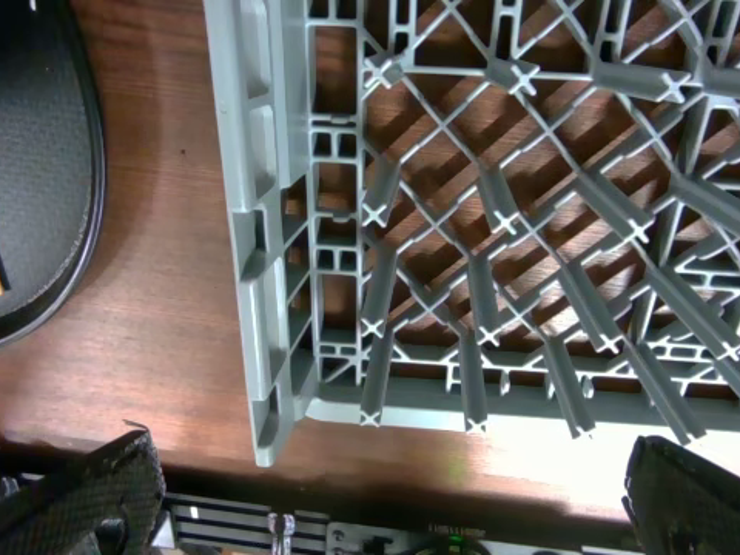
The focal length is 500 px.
Prompt: What's the left-right and up-down distance between where the gripper is pointing and the serving tray @ column 31, row 107? Reply in plain English.
Response: Go 0.213m left and 0.042m up.

Prompt: Determine the axial distance between the fingertips and the serving tray @ column 31, row 107. Reply in plain English.
Response: Approx. 0.230m.

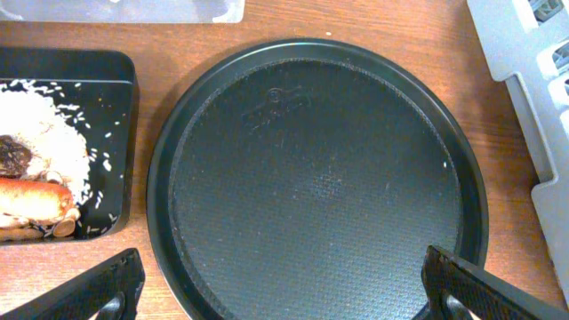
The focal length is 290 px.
Prompt: Determine the axial distance between the fingertips and the carrot @ column 32, row 197. Reply in plain English.
Response: Approx. 0.139m.

